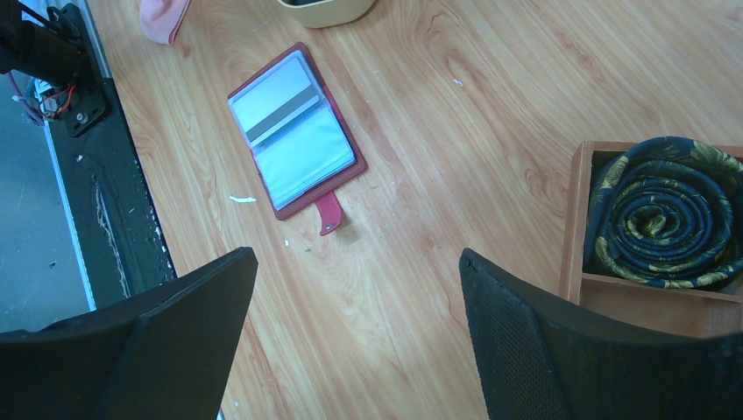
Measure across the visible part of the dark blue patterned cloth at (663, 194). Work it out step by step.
Actual span ≈ 8.7 cm
Opposite edges: (663, 137), (663, 287)
Span in pixels = 287 − 137 = 150 px
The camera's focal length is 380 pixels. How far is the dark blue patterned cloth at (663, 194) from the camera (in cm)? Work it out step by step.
Depth = focal length × actual span ÷ span in pixels = 380 × 8.7 ÷ 150 = 22.0 cm
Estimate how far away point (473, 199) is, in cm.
31.5
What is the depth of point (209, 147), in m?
0.419
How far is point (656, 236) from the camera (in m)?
0.234
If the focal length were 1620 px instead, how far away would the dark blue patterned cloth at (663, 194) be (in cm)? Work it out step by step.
Depth = focal length × actual span ÷ span in pixels = 1620 × 8.7 ÷ 150 = 94.0 cm
